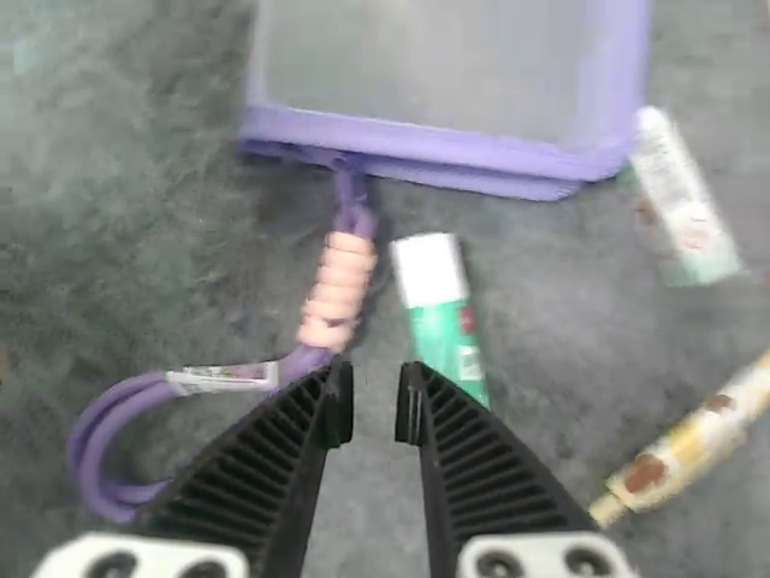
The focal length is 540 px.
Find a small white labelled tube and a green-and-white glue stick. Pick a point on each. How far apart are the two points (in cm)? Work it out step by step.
Small white labelled tube: at (681, 206), depth ≈ 17.5 cm
Green-and-white glue stick: at (439, 316), depth ≈ 16.8 cm
Offset across the image ≈ 8.6 cm
Depth offset = 17.5 - 16.8 = 0.7 cm
Straight-line distance = √(offset across the image² + depth offset²) = √(8.6² + 0.7²) = 8.6 cm
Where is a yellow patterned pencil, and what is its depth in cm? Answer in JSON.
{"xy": [693, 444], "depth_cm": 17.9}
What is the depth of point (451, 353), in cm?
16.6
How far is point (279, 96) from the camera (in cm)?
18.6
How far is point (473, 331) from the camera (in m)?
0.170
